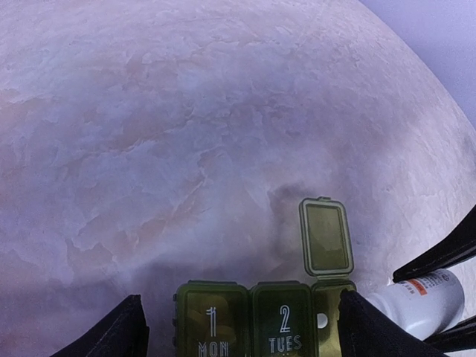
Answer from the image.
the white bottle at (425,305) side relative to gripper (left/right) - right
